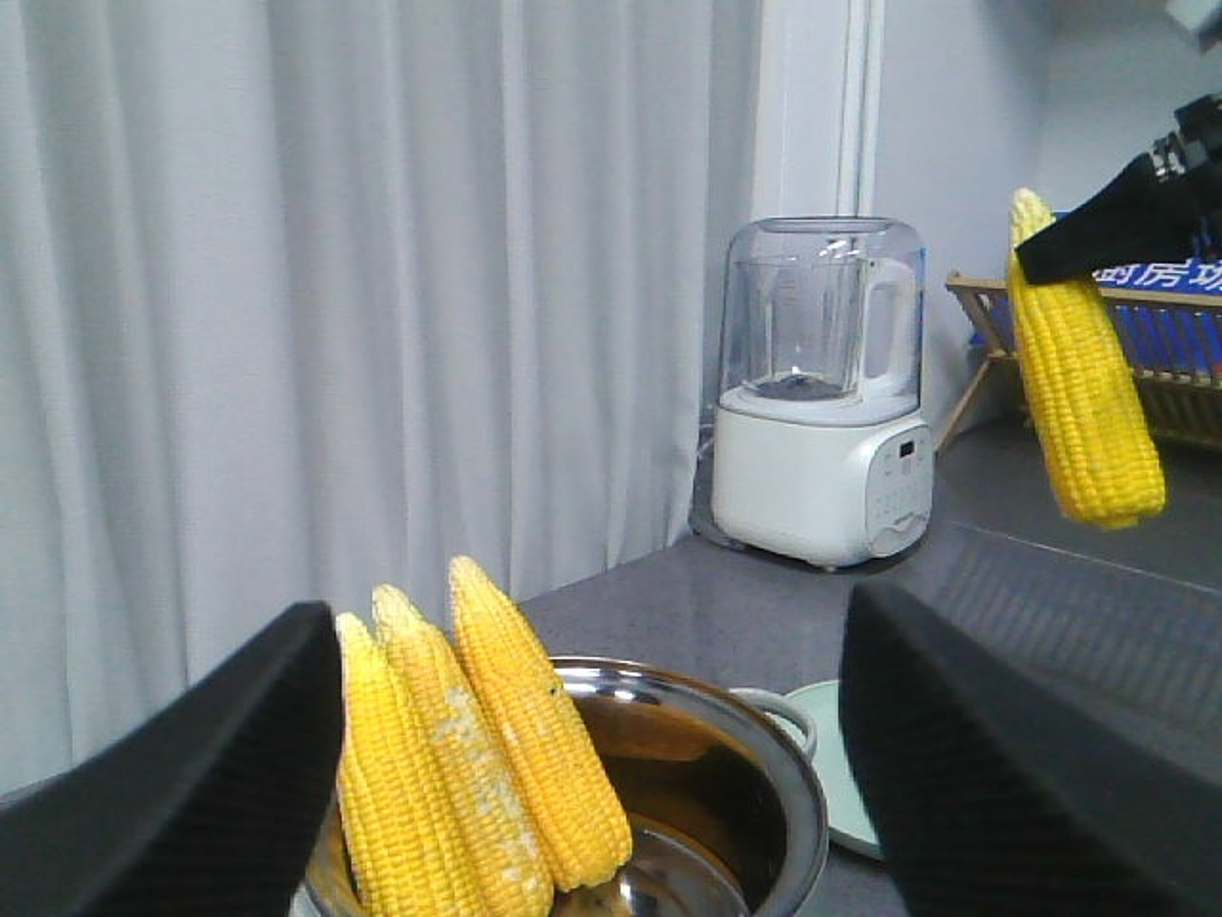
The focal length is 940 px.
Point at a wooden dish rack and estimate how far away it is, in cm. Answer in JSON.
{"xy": [1169, 333], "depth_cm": 117.5}
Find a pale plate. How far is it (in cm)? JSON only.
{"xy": [850, 830], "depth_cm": 60.2}
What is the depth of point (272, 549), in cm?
75.1
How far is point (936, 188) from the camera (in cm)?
133.7
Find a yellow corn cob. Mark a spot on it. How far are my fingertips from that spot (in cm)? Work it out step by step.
Where the fingertips would meet: pixel (589, 653), depth ≈ 12.0 cm
Yellow corn cob: pixel (1100, 457), depth ≈ 50.4 cm
Forward = object depth − fingertip depth = 50.4 − 12.0 = 38.4 cm
Right of the fingertips ≈ 27.2 cm
Down from the fingertips ≈ -0.9 cm
Total distance = √(forward² + right² + down²) = √(38.4² + 27.2² + (-0.9)²) = 47.1 cm
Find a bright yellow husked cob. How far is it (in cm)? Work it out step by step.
Pixel: (493, 820)
Edges: (440, 759), (495, 737)
Size in pixels = √((495 − 440)² + (759 − 737)²) = 59 px
Physical size ≈ 3.0 cm
Depth = focal length × physical size / size in pixels = 940 × 3.0 / 59 = 47.8 cm
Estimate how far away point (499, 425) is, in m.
0.900
